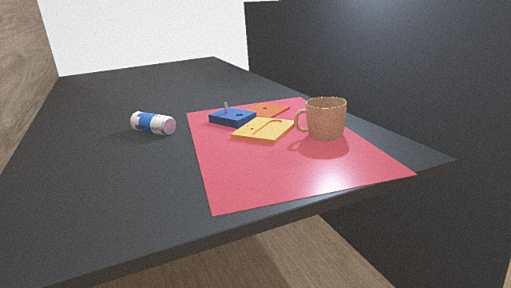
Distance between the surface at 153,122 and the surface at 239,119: 233 millimeters
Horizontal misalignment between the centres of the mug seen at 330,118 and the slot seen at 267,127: 151 millimeters
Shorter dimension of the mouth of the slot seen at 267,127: 37 millimeters
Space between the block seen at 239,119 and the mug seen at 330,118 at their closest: 175 millimeters
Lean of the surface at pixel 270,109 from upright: 90 deg
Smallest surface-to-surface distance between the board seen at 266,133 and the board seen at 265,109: 12 millimeters
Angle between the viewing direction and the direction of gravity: 67 deg
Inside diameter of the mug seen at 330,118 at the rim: 95 millimeters
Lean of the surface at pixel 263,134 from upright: 84 deg
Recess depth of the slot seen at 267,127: 5 millimeters
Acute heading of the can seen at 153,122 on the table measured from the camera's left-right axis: 33 deg
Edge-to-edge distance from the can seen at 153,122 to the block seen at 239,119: 103 millimeters
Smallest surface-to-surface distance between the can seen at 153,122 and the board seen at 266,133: 174 millimeters
